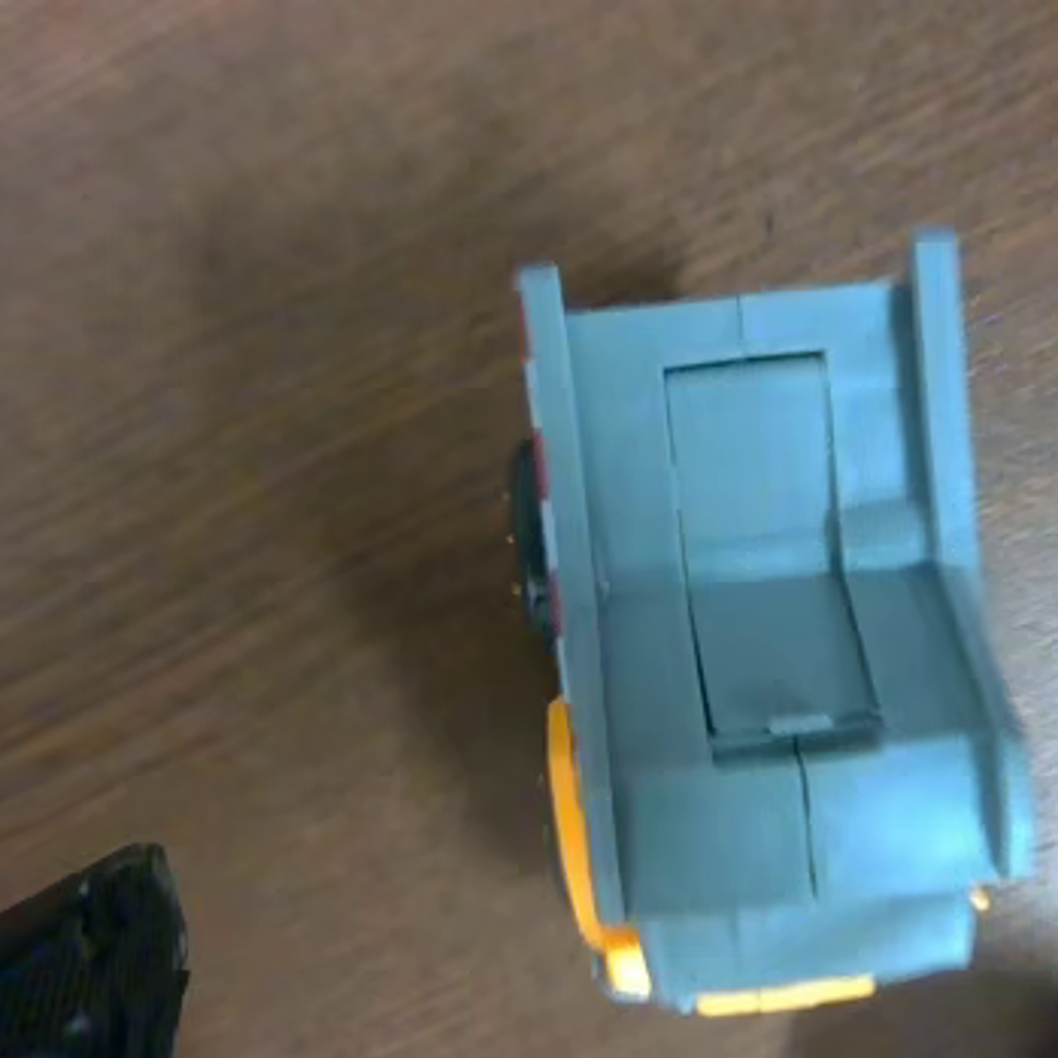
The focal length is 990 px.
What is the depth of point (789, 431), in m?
0.108
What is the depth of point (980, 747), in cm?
9.7
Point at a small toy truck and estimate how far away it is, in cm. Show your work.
Position in the image: (789, 759)
Opposite edges: (554, 652), (981, 594)
Size in the image = sqrt((981 - 554)**2 + (652 - 594)**2) = 431 px
Real size ~ 4.6 cm
Depth = focal length * real size / size in the image = 990 * 4.6 / 431 = 10.6 cm
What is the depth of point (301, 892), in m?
0.175
